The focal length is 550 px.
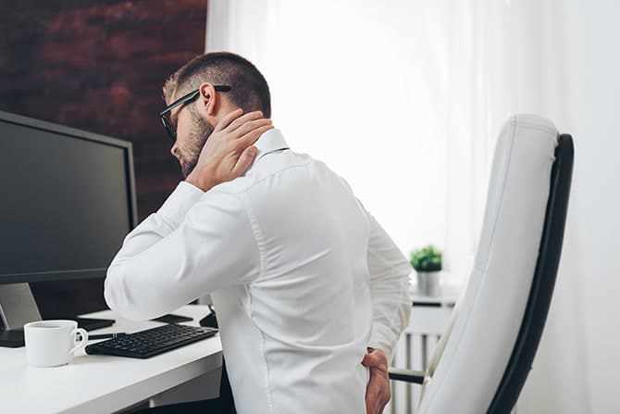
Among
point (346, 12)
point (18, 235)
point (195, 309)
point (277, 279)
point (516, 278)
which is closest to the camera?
point (516, 278)

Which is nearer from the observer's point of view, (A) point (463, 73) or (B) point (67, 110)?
(A) point (463, 73)

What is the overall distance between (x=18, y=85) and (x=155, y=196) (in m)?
0.82

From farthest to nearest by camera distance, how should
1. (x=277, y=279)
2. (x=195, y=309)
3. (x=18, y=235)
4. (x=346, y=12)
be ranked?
(x=346, y=12), (x=195, y=309), (x=18, y=235), (x=277, y=279)

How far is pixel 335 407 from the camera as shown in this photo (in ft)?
2.71

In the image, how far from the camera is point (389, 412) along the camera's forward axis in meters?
1.96

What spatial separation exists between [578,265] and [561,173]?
1.30 meters

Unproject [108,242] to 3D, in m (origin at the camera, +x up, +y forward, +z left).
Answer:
(-0.10, 1.52, 0.56)

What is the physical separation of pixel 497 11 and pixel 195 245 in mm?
1586

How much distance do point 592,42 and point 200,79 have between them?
4.69ft

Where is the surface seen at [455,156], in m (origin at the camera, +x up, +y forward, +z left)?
(0.18, 1.94, -0.52)

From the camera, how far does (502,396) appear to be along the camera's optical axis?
2.17 ft

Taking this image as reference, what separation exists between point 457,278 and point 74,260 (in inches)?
50.4

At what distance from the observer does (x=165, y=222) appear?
96 centimetres

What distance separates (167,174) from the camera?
2.23 metres

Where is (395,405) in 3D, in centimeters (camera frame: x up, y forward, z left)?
(-71, 195, -31)

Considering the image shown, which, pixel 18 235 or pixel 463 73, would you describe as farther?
pixel 463 73

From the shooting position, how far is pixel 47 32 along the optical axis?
7.83 ft

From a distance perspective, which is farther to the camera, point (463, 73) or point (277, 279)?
point (463, 73)

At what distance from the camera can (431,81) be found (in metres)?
2.03

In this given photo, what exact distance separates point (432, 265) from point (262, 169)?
1.20m

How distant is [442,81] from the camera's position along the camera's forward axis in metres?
2.03

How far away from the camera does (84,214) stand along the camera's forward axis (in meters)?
1.44
